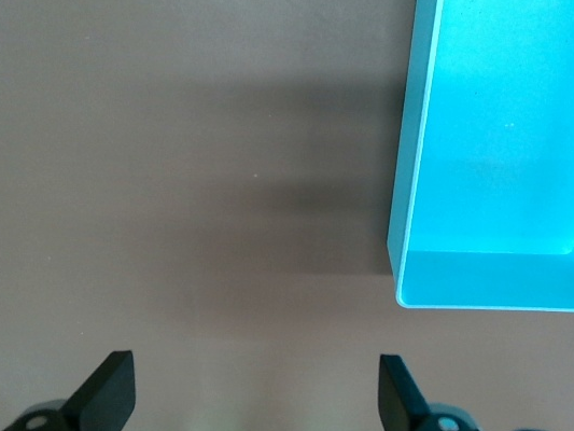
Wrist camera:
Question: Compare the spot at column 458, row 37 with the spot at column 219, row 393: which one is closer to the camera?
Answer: spot at column 458, row 37

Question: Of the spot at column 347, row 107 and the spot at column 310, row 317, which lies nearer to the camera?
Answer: spot at column 347, row 107

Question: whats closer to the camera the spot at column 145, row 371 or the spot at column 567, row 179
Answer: spot at column 567, row 179

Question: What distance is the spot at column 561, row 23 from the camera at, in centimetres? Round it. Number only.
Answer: 39

